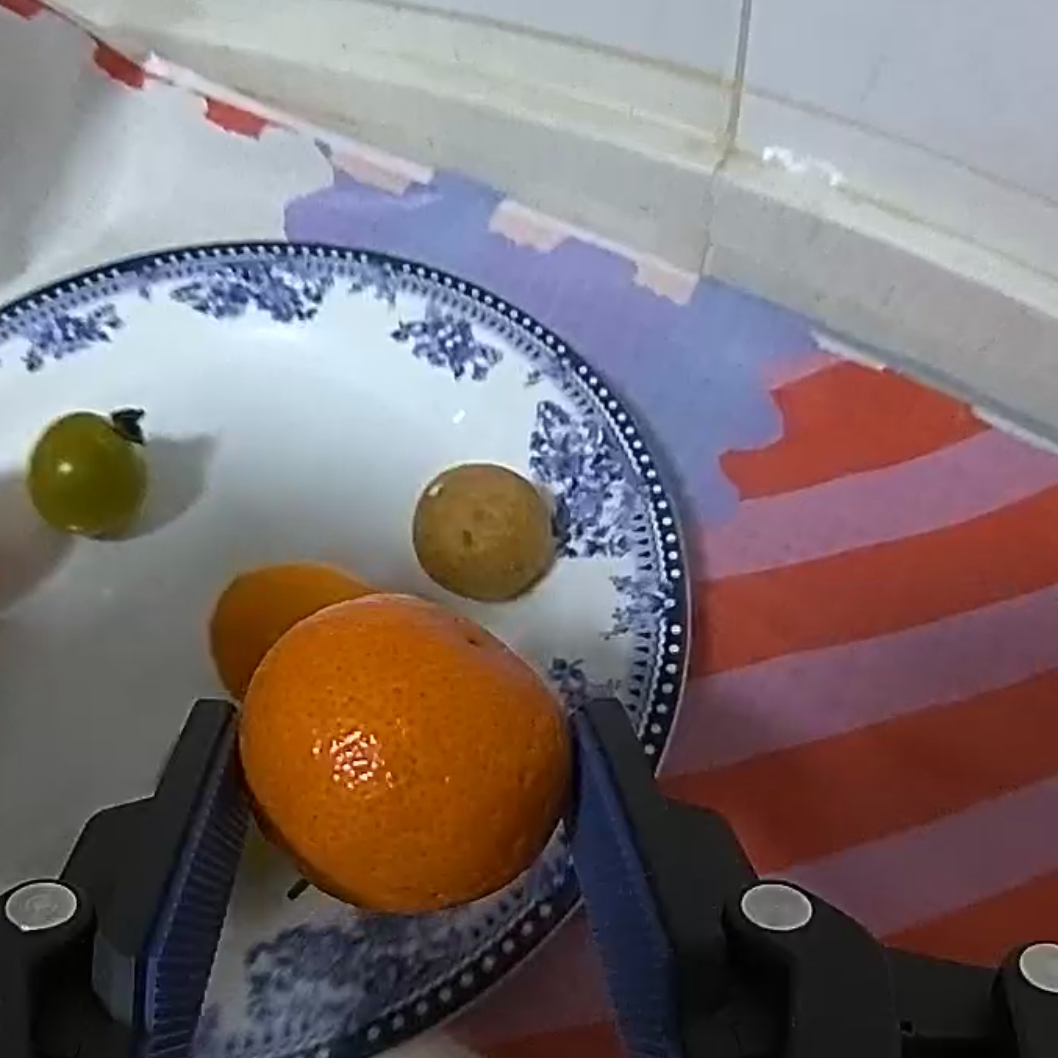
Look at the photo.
If the green tomato seen at (x=88, y=471) were in the middle of the frame, which direction, right or left, would the camera turn to put the mandarin seen at (x=405, y=772) there instead?
Answer:
right
Suppose a haze effect is added that grows stronger toward the top of the picture; which of the brown round fruit seen at (x=485, y=527) or the mandarin seen at (x=405, y=772) looks hazier?
Answer:
the brown round fruit
For the mandarin seen at (x=405, y=772) and the brown round fruit seen at (x=485, y=527) to be equally far from the camera by moving only the brown round fruit seen at (x=485, y=527), should the brown round fruit seen at (x=485, y=527) go away from the camera or toward the camera?
Answer:
toward the camera
On which side should I place a label so it stays clear of the green tomato seen at (x=88, y=471), right or left?
Answer:
right
Applying a synthetic depth-of-field filter focused right near the lens, which would lose more detail, the green tomato seen at (x=88, y=471) or the mandarin seen at (x=405, y=772)?
Answer:
the green tomato
